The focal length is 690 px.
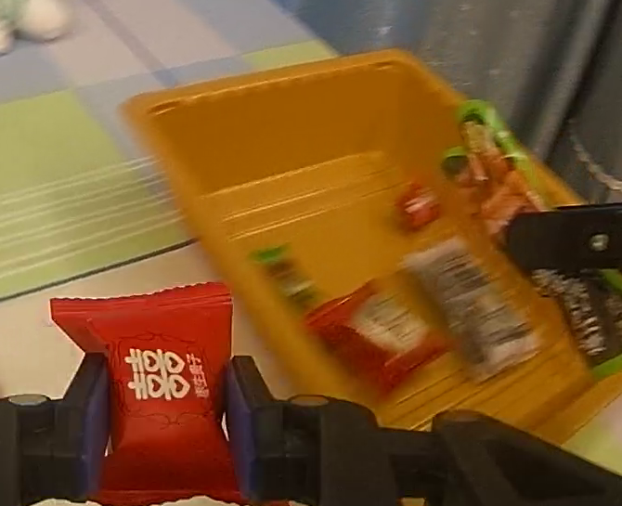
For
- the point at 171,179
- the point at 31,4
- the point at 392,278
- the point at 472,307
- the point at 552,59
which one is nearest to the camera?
the point at 171,179

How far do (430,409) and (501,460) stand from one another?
0.26 m

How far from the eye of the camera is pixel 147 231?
15.54 inches

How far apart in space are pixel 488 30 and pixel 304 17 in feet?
1.46

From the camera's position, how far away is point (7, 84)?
466 mm

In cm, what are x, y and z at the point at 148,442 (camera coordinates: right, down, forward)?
(-3.2, 3.9, 13.6)

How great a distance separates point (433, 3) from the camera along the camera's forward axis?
122.3 cm

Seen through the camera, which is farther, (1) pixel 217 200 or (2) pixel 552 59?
(2) pixel 552 59

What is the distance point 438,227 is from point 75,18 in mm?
361

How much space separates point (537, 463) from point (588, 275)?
0.423ft

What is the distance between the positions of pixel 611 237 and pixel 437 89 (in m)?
0.28

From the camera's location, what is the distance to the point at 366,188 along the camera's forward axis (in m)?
0.46

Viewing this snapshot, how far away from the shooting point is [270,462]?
4.03 inches

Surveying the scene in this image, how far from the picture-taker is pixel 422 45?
1295 millimetres

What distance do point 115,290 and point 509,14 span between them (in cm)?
111.3

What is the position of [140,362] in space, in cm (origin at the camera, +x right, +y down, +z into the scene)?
(-3.6, 2.4, 14.5)

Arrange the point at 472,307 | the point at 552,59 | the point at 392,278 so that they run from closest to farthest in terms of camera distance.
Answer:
the point at 472,307 → the point at 392,278 → the point at 552,59

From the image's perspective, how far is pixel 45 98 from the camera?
0.46 metres

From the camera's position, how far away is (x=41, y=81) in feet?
1.57

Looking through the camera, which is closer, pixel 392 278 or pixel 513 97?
pixel 392 278

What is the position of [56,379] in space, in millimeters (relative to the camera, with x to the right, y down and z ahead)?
(-120, 62, 312)

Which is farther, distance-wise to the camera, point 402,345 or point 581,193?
point 581,193

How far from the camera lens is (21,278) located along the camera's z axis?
34.8 centimetres
